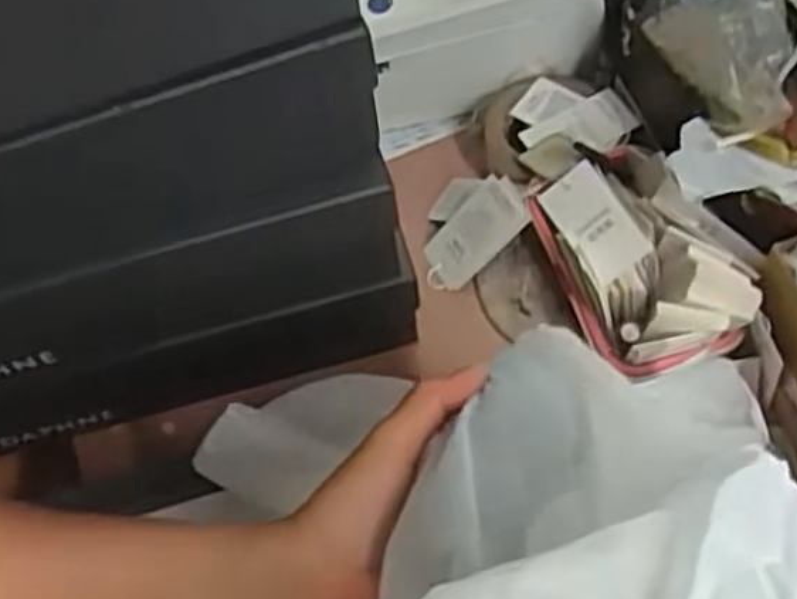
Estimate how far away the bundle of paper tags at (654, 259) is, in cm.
62.4
